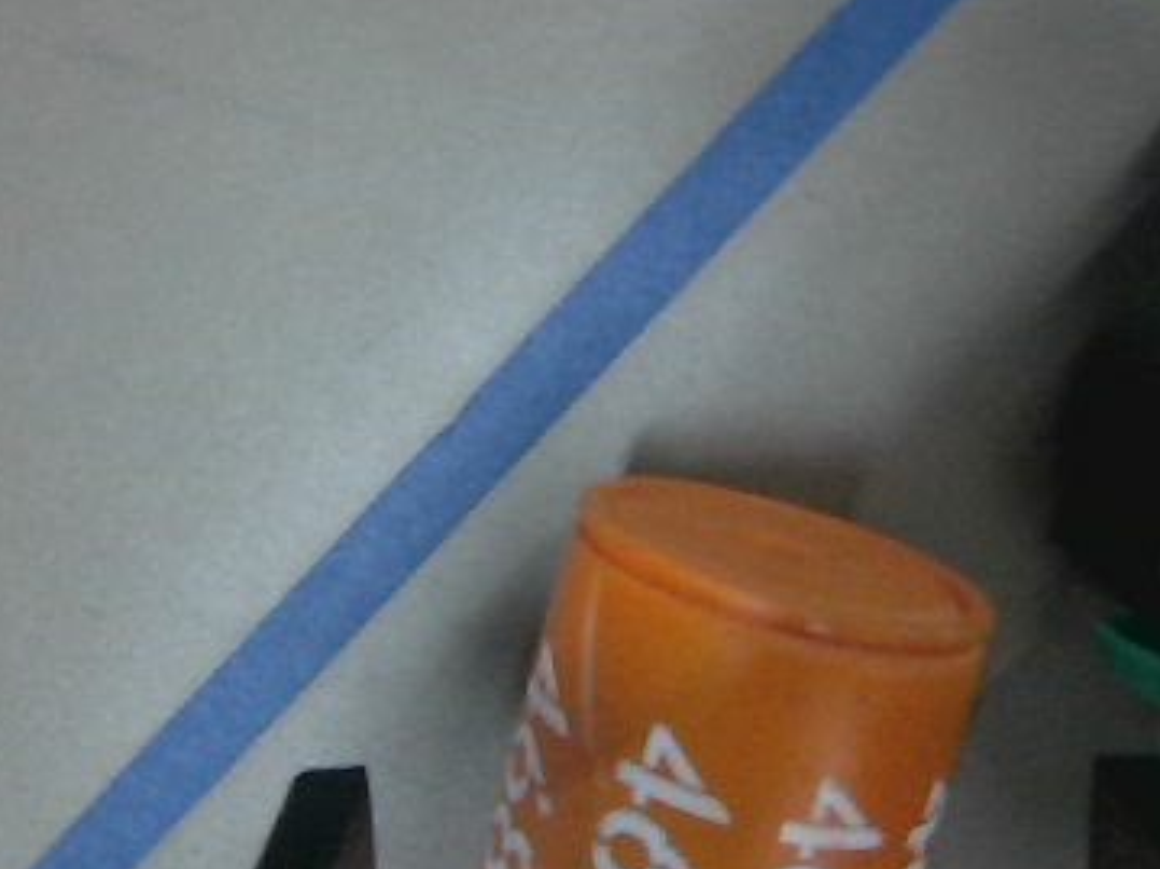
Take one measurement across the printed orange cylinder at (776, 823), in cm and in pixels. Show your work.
True span: about 4.3 cm
Edge pixels: (512, 752), (924, 864)
Span in the image = sqrt((924 - 512)^2 + (864 - 752)^2) = 427 px
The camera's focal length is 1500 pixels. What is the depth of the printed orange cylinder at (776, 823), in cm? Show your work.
Distance from the camera = focal length * true span / span in the image = 1500 * 4.3 / 427 = 15.1 cm
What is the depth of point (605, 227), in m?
0.186
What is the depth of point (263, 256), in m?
0.191
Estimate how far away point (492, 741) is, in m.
0.191
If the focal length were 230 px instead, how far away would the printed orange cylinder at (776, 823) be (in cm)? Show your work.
Distance from the camera = focal length * true span / span in the image = 230 * 4.3 / 427 = 2.3 cm
